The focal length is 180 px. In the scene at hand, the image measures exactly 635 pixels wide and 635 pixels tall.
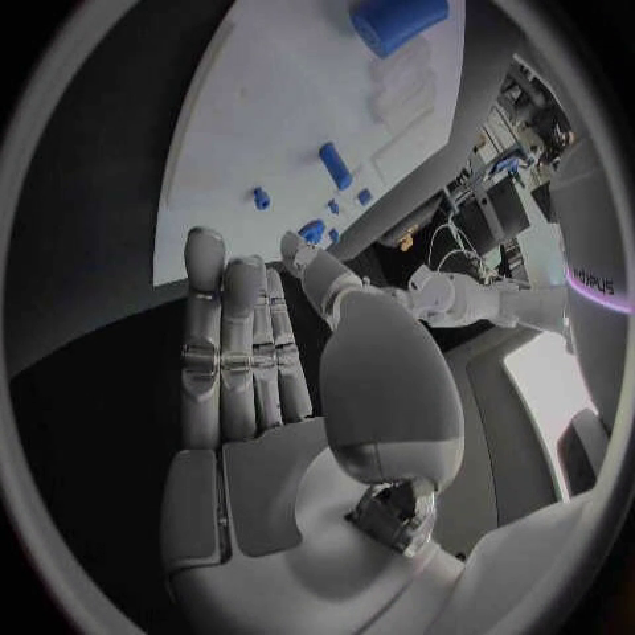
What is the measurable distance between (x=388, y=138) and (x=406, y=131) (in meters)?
0.04

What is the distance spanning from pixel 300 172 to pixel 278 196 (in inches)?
1.28

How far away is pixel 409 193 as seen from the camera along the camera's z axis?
0.43 m

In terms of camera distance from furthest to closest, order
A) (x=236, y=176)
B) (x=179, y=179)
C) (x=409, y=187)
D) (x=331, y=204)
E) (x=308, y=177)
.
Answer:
(x=409, y=187)
(x=331, y=204)
(x=308, y=177)
(x=236, y=176)
(x=179, y=179)

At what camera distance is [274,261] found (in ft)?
1.11

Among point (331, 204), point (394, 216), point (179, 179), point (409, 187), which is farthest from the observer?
point (394, 216)

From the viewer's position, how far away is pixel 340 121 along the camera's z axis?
121mm

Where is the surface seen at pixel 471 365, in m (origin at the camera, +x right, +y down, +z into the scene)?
(2.203, 0.548, 1.854)

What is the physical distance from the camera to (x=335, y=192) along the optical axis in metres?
0.24

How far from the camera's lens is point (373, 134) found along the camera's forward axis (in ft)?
0.51

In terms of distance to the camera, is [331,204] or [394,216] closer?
[331,204]

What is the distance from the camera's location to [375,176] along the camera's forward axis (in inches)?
9.80

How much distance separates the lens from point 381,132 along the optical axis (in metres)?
0.16

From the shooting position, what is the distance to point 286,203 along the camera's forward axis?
0.20 m

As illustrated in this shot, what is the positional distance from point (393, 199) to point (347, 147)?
323 millimetres

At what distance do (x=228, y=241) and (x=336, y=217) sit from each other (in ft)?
0.70

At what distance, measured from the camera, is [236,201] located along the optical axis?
0.14 meters

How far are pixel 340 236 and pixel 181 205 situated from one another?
1.322 feet

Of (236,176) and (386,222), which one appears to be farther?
(386,222)

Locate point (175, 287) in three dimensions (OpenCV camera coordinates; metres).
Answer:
(-0.191, -0.032, 0.204)

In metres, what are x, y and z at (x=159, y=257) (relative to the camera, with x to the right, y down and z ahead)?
(-0.159, -0.049, 0.140)

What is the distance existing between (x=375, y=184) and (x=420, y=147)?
9.9 centimetres

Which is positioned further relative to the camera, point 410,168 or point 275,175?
point 410,168
